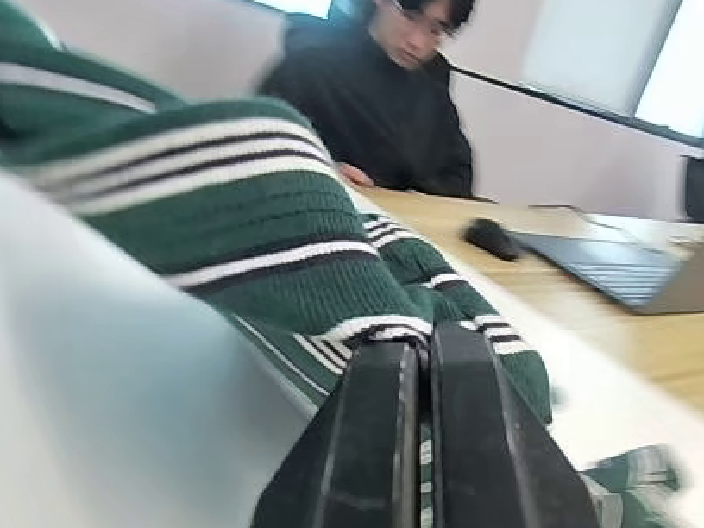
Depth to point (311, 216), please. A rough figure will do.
5 inches
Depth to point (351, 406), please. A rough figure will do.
3 inches
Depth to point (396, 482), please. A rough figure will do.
2 inches
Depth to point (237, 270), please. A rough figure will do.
5 inches
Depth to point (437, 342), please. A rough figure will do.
3 inches
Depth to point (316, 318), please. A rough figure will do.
4 inches
